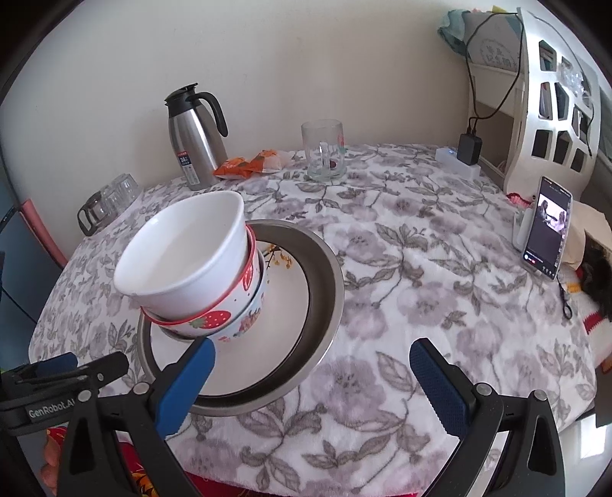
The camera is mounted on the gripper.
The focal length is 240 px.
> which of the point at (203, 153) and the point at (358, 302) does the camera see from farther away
The point at (203, 153).
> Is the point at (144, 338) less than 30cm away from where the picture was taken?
Yep.
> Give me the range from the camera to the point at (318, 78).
45.4cm.
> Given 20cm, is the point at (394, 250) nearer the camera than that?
Nope.
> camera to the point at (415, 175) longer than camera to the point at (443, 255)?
Yep.
